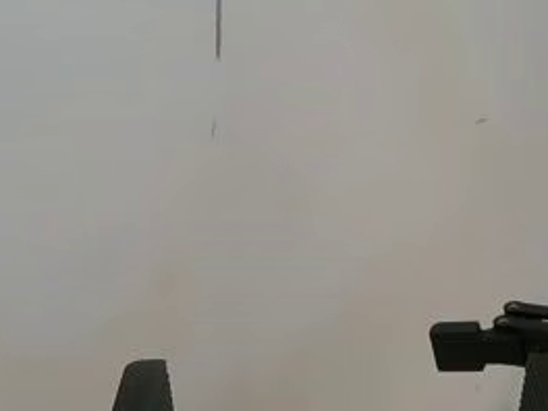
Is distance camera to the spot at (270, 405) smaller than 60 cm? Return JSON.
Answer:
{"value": true}
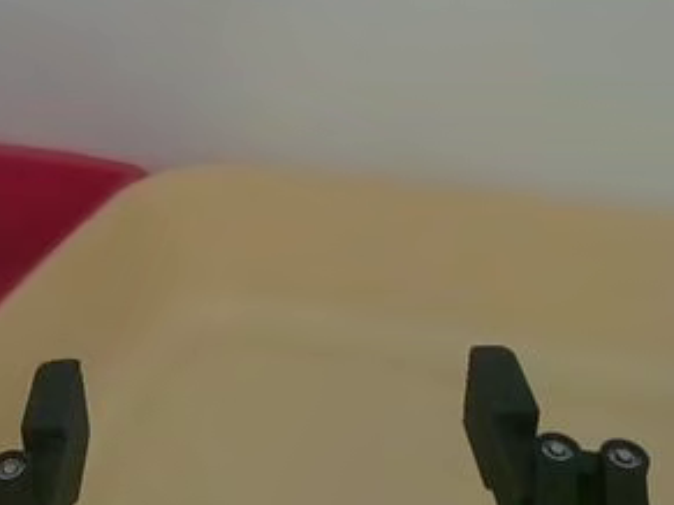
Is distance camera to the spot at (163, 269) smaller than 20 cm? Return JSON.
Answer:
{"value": false}
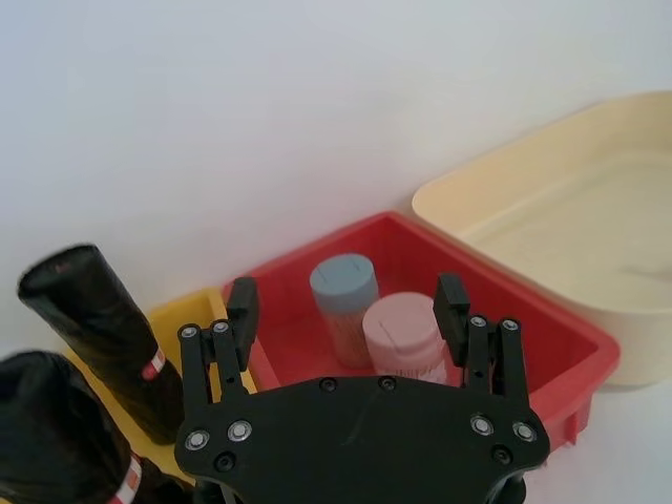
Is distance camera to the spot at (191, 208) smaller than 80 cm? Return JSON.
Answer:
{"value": true}
